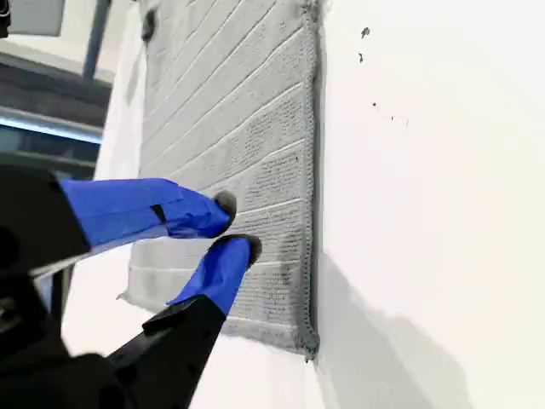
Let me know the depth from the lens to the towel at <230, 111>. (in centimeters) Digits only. 21.9
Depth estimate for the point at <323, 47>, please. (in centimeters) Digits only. 15.4
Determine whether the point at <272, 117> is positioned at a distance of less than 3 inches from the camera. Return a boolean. false
